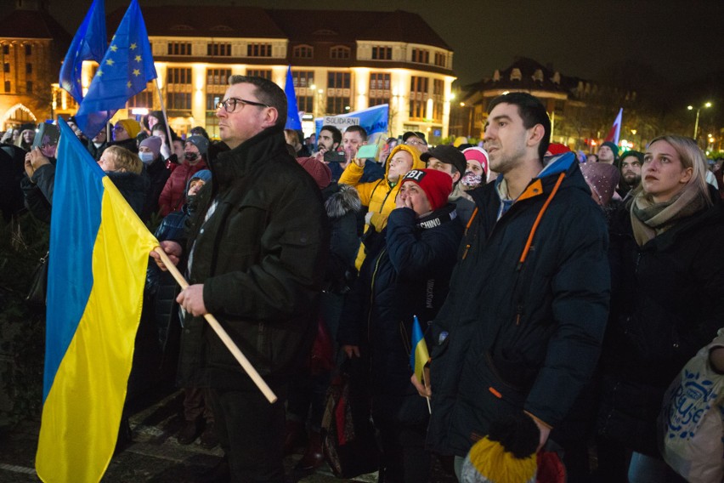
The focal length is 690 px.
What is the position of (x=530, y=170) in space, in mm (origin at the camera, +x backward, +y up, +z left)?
(-2812, 291, -692)

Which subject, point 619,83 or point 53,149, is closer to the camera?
point 53,149

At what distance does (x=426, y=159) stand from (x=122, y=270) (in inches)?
116

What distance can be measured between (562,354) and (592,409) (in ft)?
3.63

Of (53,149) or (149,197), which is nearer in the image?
(53,149)

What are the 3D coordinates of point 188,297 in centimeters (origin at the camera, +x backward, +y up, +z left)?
(-290, -24, 74)

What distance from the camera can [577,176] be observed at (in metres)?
2.71

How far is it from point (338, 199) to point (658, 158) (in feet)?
7.30

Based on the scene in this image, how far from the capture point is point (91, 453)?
354 cm

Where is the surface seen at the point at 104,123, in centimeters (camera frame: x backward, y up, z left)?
(-738, 127, 277)

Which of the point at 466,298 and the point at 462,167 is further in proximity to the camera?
the point at 462,167

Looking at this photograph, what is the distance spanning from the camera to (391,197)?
5262 mm

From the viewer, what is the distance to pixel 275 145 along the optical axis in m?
3.17

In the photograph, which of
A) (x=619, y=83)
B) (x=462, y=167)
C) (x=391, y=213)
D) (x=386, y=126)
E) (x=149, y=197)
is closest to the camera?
(x=391, y=213)

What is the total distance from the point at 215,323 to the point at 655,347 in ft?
6.39

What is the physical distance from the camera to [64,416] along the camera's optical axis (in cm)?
362

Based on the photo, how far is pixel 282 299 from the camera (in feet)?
9.64

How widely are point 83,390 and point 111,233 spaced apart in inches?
33.8

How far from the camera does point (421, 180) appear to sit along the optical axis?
3.89 metres

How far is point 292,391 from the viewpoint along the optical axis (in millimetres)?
4906

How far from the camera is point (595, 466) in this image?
4.74 m

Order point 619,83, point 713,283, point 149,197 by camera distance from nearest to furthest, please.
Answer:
point 713,283 → point 149,197 → point 619,83

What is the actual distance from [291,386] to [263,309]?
2.11m
